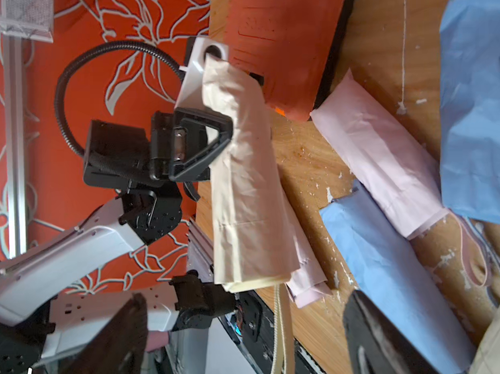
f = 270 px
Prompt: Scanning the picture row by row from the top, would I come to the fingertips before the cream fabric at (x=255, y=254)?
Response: no

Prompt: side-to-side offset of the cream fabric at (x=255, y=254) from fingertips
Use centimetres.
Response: 0.3 cm right

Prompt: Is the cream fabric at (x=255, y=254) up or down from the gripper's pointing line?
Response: down

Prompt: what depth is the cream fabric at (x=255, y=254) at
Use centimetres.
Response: 18.4 cm

